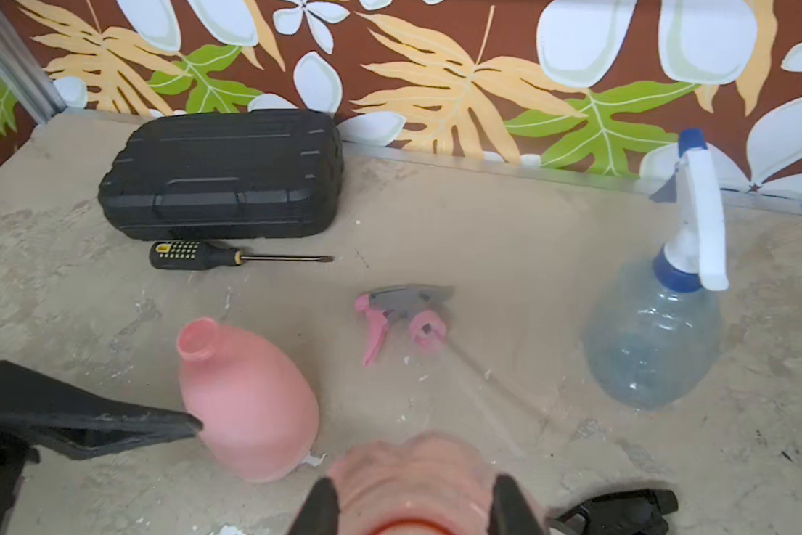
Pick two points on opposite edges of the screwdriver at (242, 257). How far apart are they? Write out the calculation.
True size ≈ 19.0 cm
Edge pixels: (149, 254), (333, 260)
Apparent size = √((333 − 149)² + (260 − 254)²) = 184 px
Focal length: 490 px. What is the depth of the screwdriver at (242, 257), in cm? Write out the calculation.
Depth = focal length × true size ÷ apparent size = 490 × 19.0 ÷ 184 = 50.6 cm
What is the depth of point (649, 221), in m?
0.504
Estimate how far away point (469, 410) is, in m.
0.404
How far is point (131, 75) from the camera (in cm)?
68.8
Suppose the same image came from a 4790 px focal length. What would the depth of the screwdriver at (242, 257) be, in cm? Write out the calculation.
Depth = focal length × true size ÷ apparent size = 4790 × 19.0 ÷ 184 = 494.6 cm
